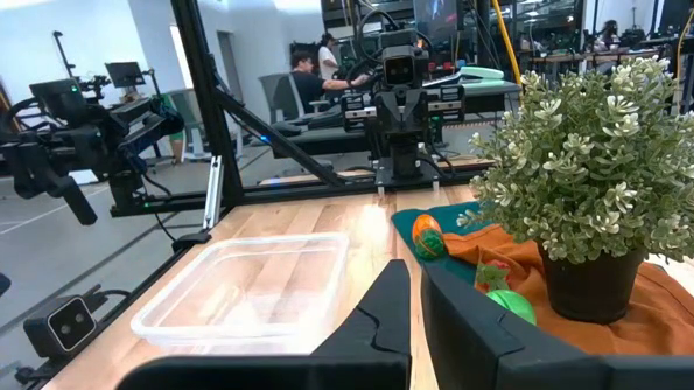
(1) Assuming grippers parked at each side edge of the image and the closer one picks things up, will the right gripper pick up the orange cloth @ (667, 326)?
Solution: Yes
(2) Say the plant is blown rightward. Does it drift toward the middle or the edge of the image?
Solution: The edge
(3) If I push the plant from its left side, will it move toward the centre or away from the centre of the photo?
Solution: Away from the centre
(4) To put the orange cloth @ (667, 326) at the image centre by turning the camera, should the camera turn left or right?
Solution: Right
